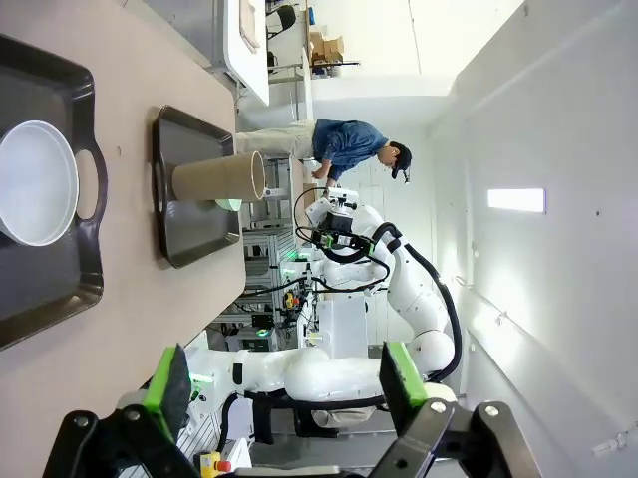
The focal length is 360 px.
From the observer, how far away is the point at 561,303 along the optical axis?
213.8 centimetres

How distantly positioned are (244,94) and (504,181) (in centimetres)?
293.8

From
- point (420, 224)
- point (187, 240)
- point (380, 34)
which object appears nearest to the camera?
point (187, 240)

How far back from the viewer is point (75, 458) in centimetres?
6.7

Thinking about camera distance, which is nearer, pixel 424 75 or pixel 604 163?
pixel 604 163

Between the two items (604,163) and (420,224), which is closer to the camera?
(604,163)

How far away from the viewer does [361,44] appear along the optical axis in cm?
380.6

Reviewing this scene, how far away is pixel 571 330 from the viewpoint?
199.0 cm

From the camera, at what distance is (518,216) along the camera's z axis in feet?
9.160

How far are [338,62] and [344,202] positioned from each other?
3.393 meters

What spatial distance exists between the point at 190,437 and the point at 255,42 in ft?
4.630

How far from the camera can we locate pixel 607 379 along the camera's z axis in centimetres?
153.4

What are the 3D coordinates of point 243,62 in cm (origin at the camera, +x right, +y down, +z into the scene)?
(-25.1, -62.8, 112.5)

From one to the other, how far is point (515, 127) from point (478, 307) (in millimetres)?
1966

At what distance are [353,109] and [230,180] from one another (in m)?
4.200

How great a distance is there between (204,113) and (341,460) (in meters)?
3.761

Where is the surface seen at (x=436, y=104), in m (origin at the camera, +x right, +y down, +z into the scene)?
(1.537, -1.805, 4.249)

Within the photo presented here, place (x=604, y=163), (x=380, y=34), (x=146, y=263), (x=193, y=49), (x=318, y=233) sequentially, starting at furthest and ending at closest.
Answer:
(x=380, y=34) > (x=193, y=49) > (x=604, y=163) > (x=318, y=233) > (x=146, y=263)

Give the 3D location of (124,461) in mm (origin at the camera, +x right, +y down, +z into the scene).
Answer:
(-59, 66, 86)

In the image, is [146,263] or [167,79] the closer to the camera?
[146,263]

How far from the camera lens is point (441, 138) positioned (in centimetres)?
459.1

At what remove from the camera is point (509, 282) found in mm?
2985

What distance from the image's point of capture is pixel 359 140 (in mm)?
2369
